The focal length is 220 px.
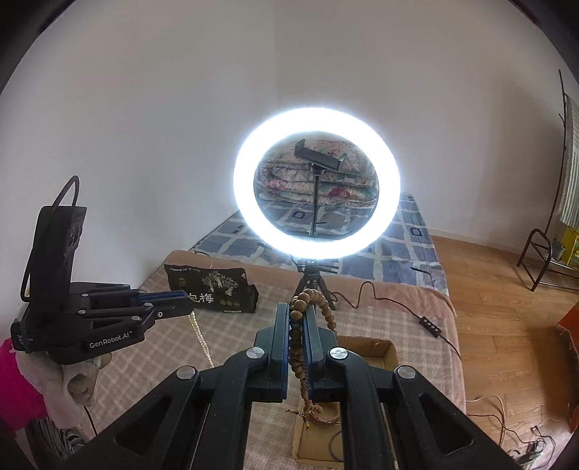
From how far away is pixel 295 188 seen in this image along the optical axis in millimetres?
1182

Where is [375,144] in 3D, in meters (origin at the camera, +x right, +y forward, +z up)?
(0.110, 0.252, 0.140)

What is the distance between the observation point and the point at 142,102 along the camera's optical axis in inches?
18.97

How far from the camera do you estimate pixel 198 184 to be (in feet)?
2.835

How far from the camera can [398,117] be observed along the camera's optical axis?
46.41 inches

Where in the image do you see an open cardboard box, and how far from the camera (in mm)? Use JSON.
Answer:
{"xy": [379, 352], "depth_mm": 413}

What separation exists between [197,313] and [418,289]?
645mm

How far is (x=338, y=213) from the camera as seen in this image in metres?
1.104

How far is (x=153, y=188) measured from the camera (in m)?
0.645

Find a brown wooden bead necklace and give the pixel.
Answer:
(299,316)

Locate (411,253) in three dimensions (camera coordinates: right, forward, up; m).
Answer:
(0.472, 0.787, -0.007)

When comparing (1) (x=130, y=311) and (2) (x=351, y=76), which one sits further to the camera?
(2) (x=351, y=76)

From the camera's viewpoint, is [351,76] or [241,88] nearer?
[241,88]

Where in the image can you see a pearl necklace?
[199, 337]

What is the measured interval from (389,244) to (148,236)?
3.017ft

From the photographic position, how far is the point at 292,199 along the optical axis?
122.3cm

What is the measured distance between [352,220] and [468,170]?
1101mm

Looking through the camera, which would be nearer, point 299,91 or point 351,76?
point 351,76

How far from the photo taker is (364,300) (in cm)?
57.8

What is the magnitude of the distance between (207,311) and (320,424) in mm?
408
